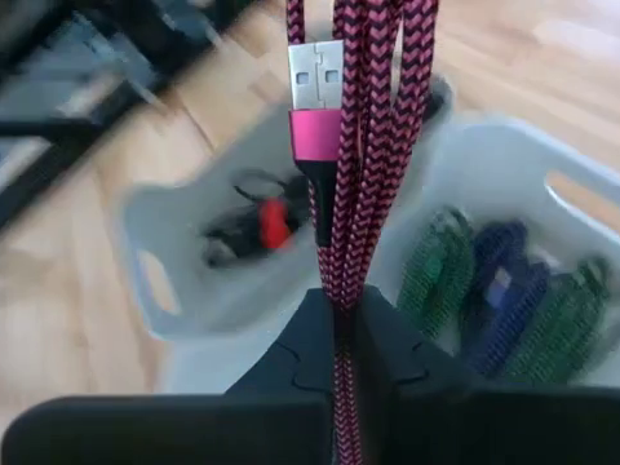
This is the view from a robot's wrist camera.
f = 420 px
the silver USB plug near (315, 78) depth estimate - 9 centimetres
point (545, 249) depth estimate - 21 centimetres
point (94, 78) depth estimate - 63 centimetres
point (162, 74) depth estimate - 50 centimetres
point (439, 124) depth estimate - 19 centimetres
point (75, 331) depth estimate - 36 centimetres
